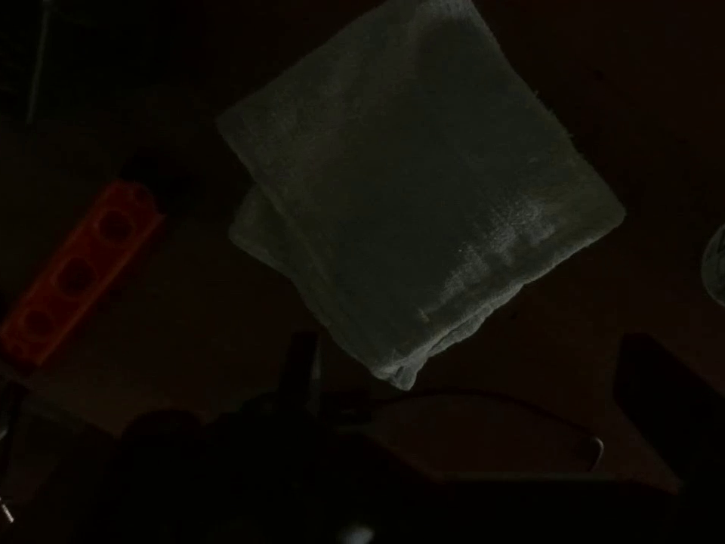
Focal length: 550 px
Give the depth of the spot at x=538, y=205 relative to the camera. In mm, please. Around 345 mm.
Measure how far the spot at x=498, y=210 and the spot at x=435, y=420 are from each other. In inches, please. Around 8.0 in.
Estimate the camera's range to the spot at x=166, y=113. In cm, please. Around 36.9 cm.
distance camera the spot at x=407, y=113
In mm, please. Around 343 mm.
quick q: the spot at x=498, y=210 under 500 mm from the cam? Yes.
